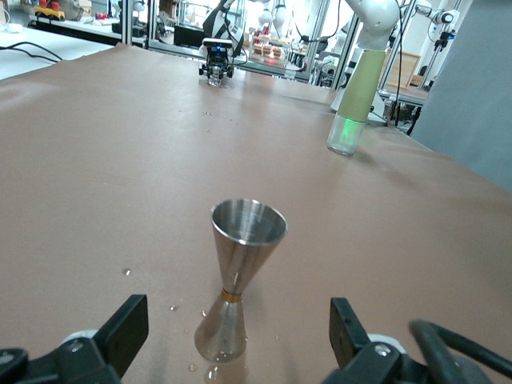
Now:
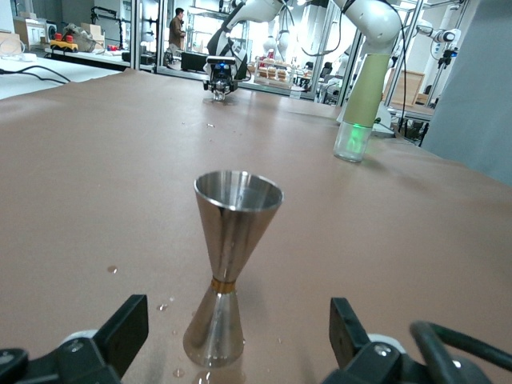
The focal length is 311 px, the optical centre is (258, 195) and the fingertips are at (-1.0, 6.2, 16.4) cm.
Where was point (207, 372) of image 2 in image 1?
[215, 366]
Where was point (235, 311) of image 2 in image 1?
[241, 316]
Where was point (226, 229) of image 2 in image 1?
[237, 256]
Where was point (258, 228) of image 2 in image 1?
[263, 256]
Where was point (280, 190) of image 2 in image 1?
[284, 221]
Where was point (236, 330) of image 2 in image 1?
[241, 330]
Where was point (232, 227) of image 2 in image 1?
[243, 255]
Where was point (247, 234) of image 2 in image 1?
[254, 260]
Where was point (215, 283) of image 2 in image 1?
[225, 294]
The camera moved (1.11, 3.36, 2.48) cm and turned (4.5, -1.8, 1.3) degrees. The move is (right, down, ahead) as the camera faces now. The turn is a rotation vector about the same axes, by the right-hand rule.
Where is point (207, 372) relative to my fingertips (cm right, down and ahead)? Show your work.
In image 1: (215, 366)
Lens distortion: small
Without the rotation = (215, 366) rotated by (-4.5, 1.8, -1.3) degrees = (227, 399)
Parallax in y = 399 - 372 = 27 px
Pixels from centre = 399 - 195 = 204 px
Depth = (focal length * move down - pixels from centre * move ahead) / parallax = (311 * 3.36 - 204 * 2.48) / 27 = (1044.96 - 505.92) / 27 = 539.04 / 27 = 20.0 cm
Right of the camera = (x - centre x) * depth / focal length = (207 - 258) * 20.0 / 311 = -3.3 cm
Down from the camera = (y - centre y) * depth / focal length = (372 - 195) * 20.0 / 311 = 11.4 cm
Offset = (right, down, depth) - fingertips = (-3.3, 11.4, 20.0) - (-1.0, 6.2, 16.4) = (-2.3, 5.2, 3.6) cm
Is that point where the fingertips would close? no
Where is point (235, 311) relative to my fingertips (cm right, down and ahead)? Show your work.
In image 1: (241, 316)
Lens distortion: small
Without the rotation = (241, 316) rotated by (-4.5, 1.8, -1.3) degrees = (253, 345)
Parallax in y = 345 - 311 = 34 px
Pixels from centre = 345 - 195 = 150 px
Depth = (focal length * move down - pixels from centre * move ahead) / parallax = (311 * 3.36 - 150 * 2.48) / 34 = (1044.96 - 372) / 34 = 672.96 / 34 = 19.8 cm
Right of the camera = (x - centre x) * depth / focal length = (235 - 258) * 19.8 / 311 = -1.5 cm
Down from the camera = (y - centre y) * depth / focal length = (311 - 195) * 19.8 / 311 = 7.4 cm
Offset = (right, down, depth) - fingertips = (-1.5, 7.4, 19.8) - (-1.0, 6.2, 16.4) = (-0.5, 1.2, 3.4) cm
Is that point where the fingertips would close? no
